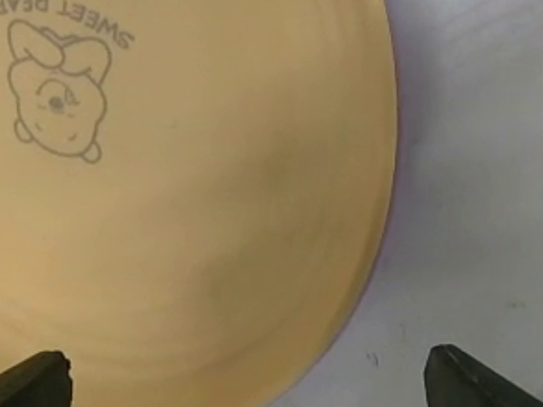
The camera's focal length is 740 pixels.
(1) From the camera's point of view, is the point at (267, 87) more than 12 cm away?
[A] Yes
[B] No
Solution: A
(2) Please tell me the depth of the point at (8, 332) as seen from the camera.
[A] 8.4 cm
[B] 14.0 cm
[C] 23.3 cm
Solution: C
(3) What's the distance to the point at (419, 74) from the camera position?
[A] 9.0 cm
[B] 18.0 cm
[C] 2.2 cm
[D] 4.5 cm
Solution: B
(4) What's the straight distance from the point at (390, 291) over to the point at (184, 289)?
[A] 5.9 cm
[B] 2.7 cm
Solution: A
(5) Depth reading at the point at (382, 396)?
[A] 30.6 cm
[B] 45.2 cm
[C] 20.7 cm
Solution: C
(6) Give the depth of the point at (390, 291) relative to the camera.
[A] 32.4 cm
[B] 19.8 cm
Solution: B
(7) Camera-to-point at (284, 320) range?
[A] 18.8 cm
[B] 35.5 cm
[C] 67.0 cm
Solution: A
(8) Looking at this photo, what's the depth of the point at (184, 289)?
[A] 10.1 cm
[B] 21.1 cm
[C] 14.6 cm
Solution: B
